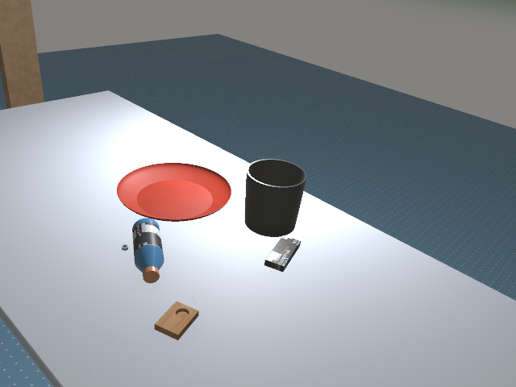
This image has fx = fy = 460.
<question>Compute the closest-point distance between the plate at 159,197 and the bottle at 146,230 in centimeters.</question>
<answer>3</answer>
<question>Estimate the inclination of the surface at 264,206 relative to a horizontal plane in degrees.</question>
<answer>87</answer>
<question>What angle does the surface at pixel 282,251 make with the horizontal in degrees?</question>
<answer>0</answer>
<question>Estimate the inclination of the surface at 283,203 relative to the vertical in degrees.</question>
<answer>3</answer>
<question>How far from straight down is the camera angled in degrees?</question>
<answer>60</answer>
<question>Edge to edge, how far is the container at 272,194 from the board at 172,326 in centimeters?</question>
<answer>29</answer>
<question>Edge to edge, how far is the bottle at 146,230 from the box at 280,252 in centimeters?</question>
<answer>21</answer>
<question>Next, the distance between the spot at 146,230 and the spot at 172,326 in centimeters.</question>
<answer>23</answer>
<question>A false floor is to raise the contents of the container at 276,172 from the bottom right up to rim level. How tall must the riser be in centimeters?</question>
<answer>13</answer>
